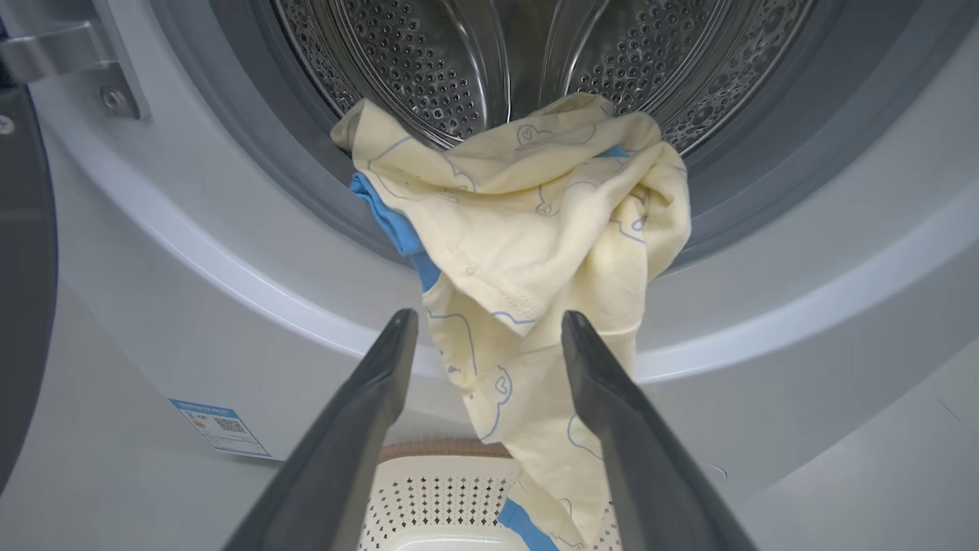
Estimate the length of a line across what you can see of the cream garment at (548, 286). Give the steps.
Physical size ≈ 14.4 cm
Opposite edges: (435, 342), (689, 218)
Size in pixels = √((689 − 435)² + (342 − 218)²) = 283 px
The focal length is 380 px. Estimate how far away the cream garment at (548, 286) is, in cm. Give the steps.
Depth = focal length × physical size / size in pixels = 380 × 14.4 / 283 = 19.3 cm
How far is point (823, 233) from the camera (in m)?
0.189
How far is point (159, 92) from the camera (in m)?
0.169
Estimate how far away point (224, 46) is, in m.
0.155
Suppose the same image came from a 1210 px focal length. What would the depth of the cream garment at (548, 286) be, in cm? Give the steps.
Depth = focal length × physical size / size in pixels = 1210 × 14.4 / 283 = 61.6 cm
